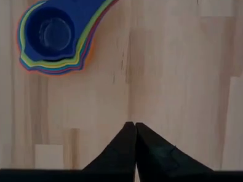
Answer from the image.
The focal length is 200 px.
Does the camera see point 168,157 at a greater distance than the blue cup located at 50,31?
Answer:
No
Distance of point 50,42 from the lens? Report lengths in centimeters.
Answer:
About 21.4 cm from the camera.
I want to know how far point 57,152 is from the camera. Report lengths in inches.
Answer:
Depth: 11.3 in.
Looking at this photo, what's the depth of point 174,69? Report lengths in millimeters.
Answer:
The depth is 273 mm.
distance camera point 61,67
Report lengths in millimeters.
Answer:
Approximately 211 mm.
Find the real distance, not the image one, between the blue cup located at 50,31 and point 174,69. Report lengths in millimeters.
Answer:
Best guess: 162 mm.
